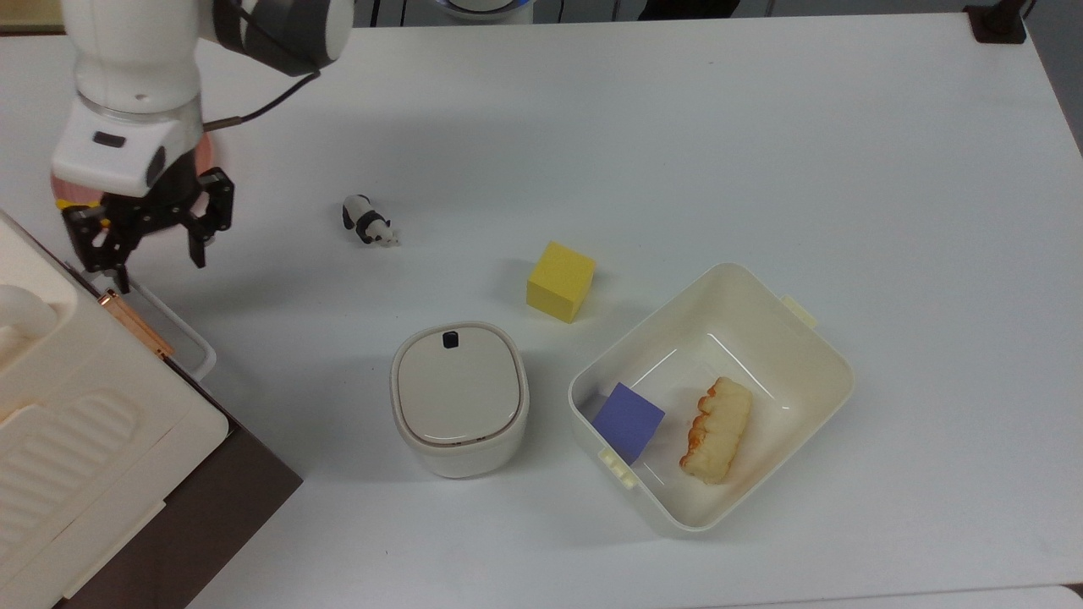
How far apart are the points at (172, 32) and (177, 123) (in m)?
0.075
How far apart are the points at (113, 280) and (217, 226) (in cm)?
10.3
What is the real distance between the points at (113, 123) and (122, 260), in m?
0.168
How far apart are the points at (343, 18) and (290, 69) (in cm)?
6.4
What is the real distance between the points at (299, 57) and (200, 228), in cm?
22.1
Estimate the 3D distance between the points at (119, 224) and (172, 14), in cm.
21.9
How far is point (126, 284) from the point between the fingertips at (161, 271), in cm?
4.0
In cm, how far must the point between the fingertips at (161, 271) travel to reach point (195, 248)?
4.0
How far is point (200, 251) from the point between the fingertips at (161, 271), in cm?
4.3
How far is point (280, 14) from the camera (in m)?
0.565
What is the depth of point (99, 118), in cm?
55.3
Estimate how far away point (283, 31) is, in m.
0.570
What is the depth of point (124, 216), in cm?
64.8
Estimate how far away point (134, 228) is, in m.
0.658
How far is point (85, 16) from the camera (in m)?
0.497
